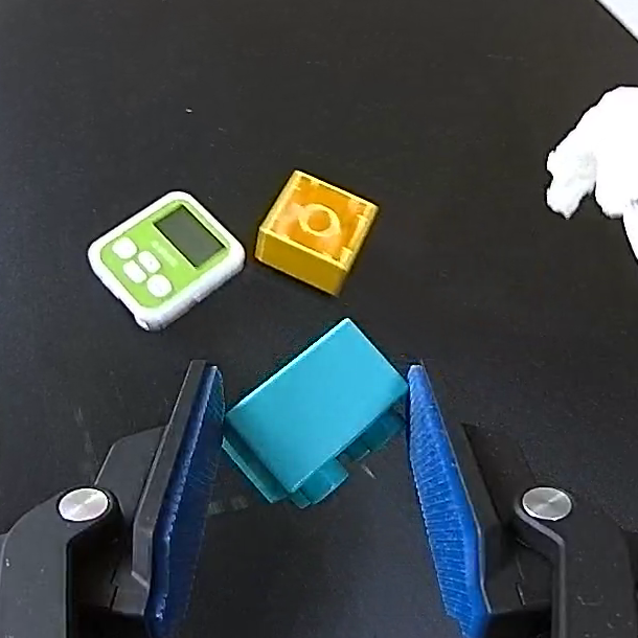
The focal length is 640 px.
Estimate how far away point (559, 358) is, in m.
0.236
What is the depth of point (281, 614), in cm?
16.8
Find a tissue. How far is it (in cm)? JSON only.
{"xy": [616, 151], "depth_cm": 17.2}
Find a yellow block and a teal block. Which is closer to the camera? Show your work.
Yellow block: pixel (315, 231), depth: about 22.5 cm
Teal block: pixel (313, 423), depth: about 11.2 cm
Depths: 11.2 < 22.5
Closer to the camera: teal block
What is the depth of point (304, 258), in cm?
22.3
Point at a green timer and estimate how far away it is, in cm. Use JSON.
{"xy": [166, 260], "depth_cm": 22.4}
